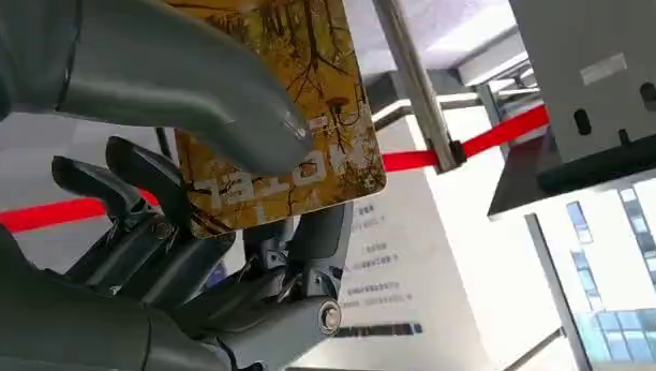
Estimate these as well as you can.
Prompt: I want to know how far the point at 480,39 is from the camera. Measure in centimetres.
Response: 325.1 cm

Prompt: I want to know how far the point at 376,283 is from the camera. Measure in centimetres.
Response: 356.4 cm

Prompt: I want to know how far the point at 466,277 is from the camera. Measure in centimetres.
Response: 303.8 cm

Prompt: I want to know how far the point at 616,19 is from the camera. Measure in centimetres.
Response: 82.8 cm

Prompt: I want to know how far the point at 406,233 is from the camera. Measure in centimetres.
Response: 326.9 cm

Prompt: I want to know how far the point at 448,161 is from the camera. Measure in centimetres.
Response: 131.9 cm

